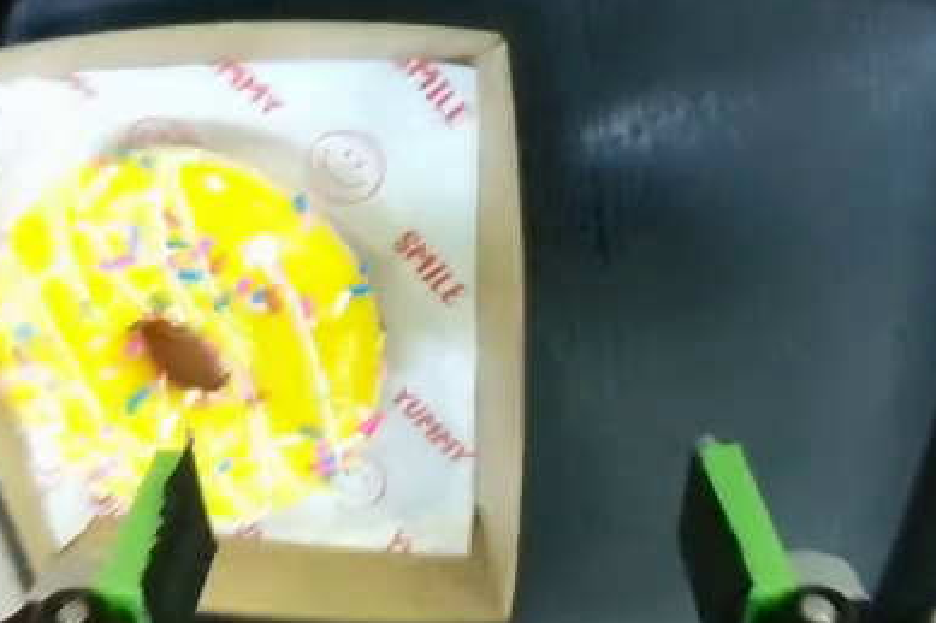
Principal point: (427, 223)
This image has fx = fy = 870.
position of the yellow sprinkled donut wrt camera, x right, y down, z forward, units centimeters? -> -5.6, 1.6, 18.7
